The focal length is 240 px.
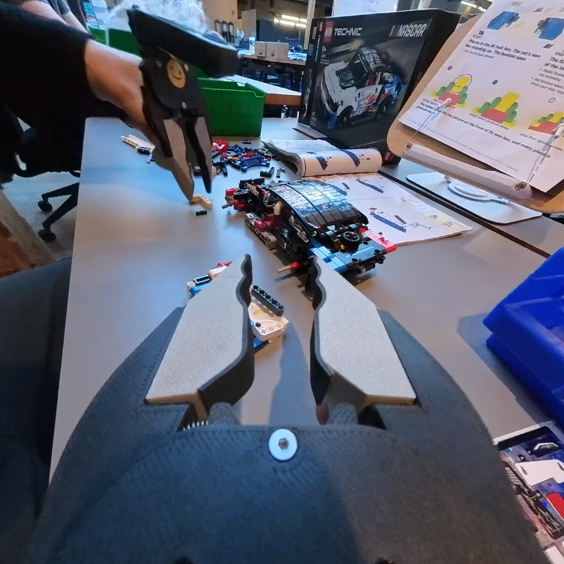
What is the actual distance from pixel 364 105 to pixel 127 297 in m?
0.703

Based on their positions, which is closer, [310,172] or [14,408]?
[14,408]

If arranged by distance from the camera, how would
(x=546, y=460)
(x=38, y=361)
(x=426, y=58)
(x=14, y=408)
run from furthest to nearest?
(x=426, y=58) → (x=38, y=361) → (x=14, y=408) → (x=546, y=460)

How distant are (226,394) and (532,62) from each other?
23.69 inches

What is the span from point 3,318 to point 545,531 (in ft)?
1.705

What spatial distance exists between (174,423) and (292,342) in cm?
15.5

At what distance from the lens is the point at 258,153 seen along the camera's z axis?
0.554 meters

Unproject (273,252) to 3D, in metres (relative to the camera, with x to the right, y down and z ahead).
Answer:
(-0.011, -0.037, 0.298)

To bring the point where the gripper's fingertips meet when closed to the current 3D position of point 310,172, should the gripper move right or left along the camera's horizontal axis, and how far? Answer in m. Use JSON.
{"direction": "right", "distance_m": 0.058}

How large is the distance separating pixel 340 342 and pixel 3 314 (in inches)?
16.62

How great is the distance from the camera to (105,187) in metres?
0.378

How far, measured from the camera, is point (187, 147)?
34.9 cm

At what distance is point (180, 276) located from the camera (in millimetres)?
252

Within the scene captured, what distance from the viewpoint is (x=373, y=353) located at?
75 mm

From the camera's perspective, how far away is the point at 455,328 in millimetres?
235

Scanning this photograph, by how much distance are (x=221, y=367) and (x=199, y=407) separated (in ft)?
0.037

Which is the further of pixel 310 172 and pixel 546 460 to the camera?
pixel 310 172

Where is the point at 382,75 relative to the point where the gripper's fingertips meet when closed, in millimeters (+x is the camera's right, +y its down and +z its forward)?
(232, -462, 394)

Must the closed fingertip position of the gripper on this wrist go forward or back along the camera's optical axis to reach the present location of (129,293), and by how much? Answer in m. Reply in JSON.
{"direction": "forward", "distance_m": 0.076}

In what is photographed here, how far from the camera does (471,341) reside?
224 mm

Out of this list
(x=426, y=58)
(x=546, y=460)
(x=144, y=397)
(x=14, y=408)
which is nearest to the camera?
(x=144, y=397)

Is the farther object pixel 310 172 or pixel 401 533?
pixel 310 172

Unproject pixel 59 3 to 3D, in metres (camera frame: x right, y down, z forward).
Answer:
(-0.818, -1.023, 0.870)

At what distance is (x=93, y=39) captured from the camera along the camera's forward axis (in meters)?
0.274

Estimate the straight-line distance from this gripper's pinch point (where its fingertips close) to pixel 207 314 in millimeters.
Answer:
74

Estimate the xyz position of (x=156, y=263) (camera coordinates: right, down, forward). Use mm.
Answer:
(-139, -20, 262)

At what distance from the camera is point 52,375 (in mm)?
259
